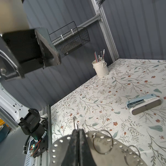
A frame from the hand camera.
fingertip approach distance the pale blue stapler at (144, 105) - 0.19 m
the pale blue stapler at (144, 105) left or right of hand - Right
